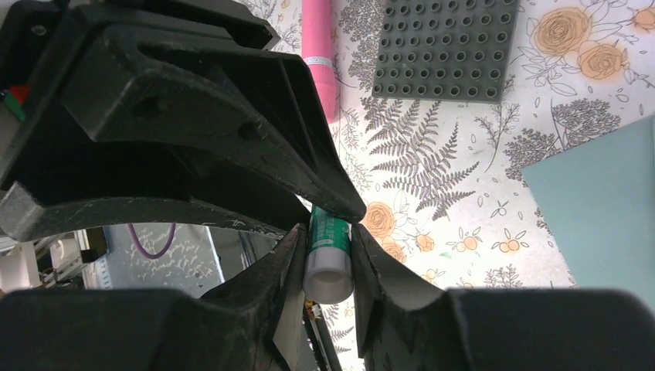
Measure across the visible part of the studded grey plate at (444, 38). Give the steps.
True size ≈ 12.4 cm
Edge pixels: (379, 45), (509, 51)
Apparent size = √((509 − 379)² + (51 − 45)²) = 130 px
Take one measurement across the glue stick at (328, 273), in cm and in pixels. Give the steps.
True size ≈ 3.6 cm
Edge pixels: (325, 304), (336, 218)
Apparent size = √((336 − 325)² + (304 − 218)²) = 87 px
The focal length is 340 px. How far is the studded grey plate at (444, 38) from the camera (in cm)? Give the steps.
Distance from the camera = focal length × true size ÷ apparent size = 340 × 12.4 ÷ 130 = 32.4 cm
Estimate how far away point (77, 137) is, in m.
0.089
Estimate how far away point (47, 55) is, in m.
0.071
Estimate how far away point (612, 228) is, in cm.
26.4
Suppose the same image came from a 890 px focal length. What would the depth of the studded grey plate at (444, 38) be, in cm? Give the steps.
Distance from the camera = focal length × true size ÷ apparent size = 890 × 12.4 ÷ 130 = 84.9 cm
